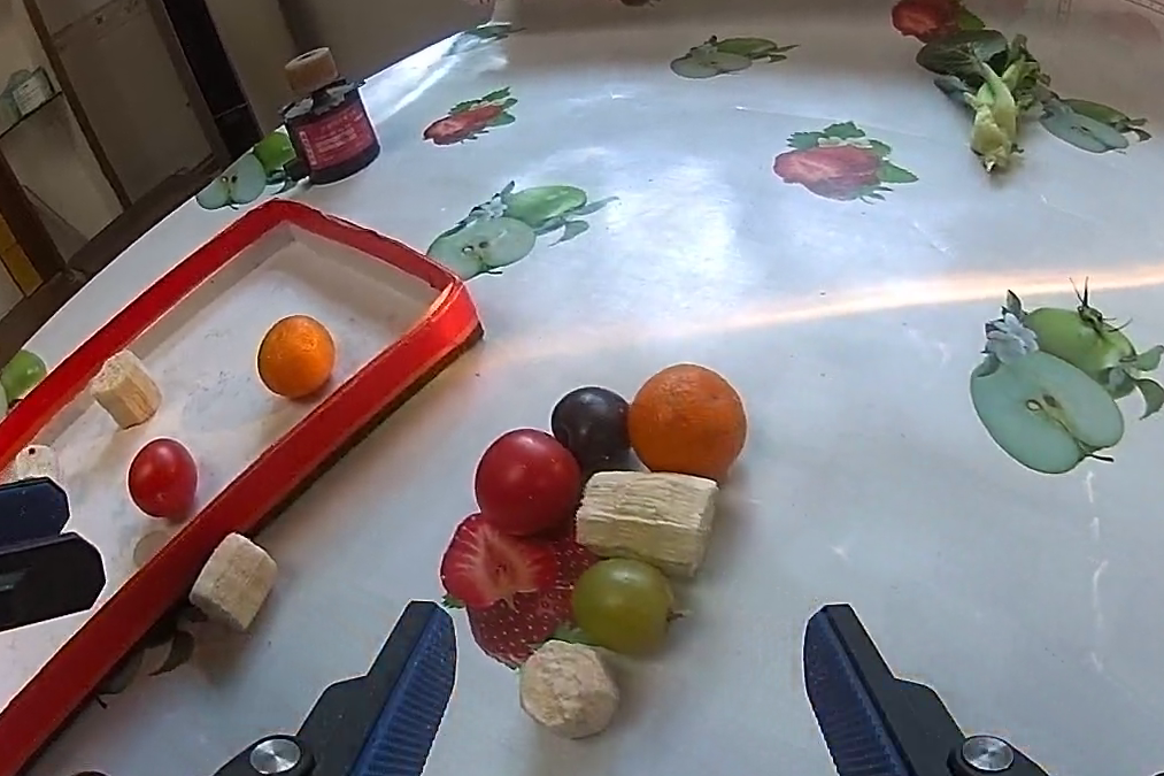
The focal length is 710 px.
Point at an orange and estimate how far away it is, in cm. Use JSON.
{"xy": [686, 422], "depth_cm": 20.7}
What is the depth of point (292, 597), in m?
0.220
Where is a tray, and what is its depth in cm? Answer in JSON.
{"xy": [386, 302], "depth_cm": 32.1}
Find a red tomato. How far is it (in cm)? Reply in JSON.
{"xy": [526, 484], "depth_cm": 20.8}
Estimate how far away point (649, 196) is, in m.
0.345
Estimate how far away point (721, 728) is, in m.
0.172
